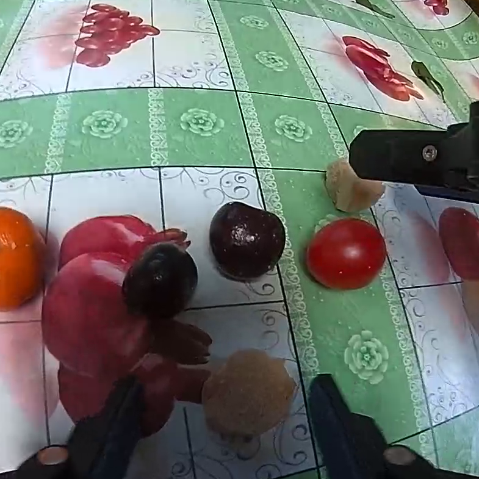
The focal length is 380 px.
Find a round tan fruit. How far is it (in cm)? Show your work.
Position in the image: (249, 396)
Edges: (205, 419), (287, 371)
Apparent size = √((287 − 205)² + (419 − 371)²) = 95 px
Actual size ≈ 3.2 cm
Depth = focal length × actual size ÷ apparent size = 380 × 3.2 ÷ 95 = 12.8 cm
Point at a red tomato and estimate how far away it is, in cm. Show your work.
Position in the image: (346, 254)
Edges: (345, 217), (345, 290)
Apparent size = 290 − 217 = 73 px
Actual size ≈ 2.9 cm
Depth = focal length × actual size ÷ apparent size = 380 × 2.9 ÷ 73 = 15.1 cm
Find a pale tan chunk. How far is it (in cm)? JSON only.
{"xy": [351, 187], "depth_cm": 16.3}
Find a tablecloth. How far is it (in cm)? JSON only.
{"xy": [146, 124], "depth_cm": 17.3}
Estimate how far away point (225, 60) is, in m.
0.208
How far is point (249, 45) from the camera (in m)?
0.222
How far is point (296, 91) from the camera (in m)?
0.210
